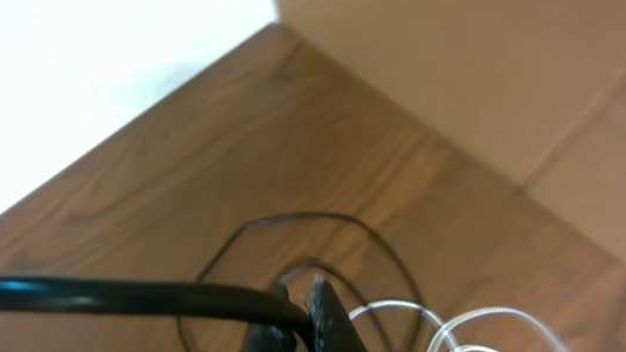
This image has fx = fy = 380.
- How much distance separates the camera from point 320,117 (mm)?
- 494 millimeters
- I'd like the distance from the camera to point 361,42. (in mm)
- 472 millimeters
- please estimate depth for point 596,93
(in mm)
- 297 millimeters
- Tell me the distance between the camera and point 153,44. (in mm)
- 458 millimeters
- how about point 141,20, is it farther than 700 millimeters from the camera
(Y/N)
- N
